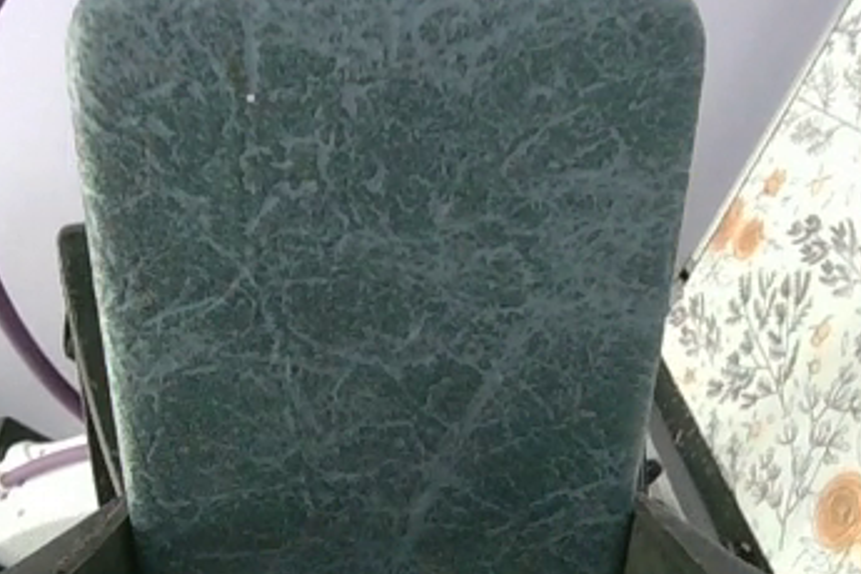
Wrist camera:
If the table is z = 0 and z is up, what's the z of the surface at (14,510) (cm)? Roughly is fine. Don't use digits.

thirty-eight centimetres

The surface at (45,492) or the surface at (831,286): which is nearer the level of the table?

the surface at (831,286)

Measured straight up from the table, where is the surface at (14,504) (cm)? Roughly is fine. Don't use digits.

thirty-eight centimetres

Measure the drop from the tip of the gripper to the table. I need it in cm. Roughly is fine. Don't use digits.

twenty-nine centimetres

